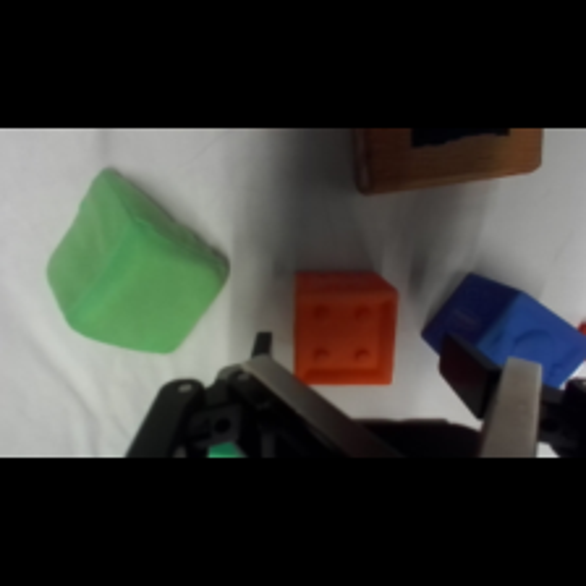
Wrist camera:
Does the green cube at [137, 262] span less than 6.9 in in width? Answer: Yes.
which way does the brown block at [446, 158] move in the image to get to the red cube at [344, 328], up or down? Answer: Down.
For moving the blue cube at [503, 333] to the brown block at [446, 158], state the direction in the image: up or down. Answer: Up.
As the image shows it, is the brown block at [446, 158] left or right of the red cube at [344, 328]? Answer: Right.
The red cube at [344, 328] is where the green cube at [137, 262] has to end up. Which way does it move, left or right? Answer: Right.
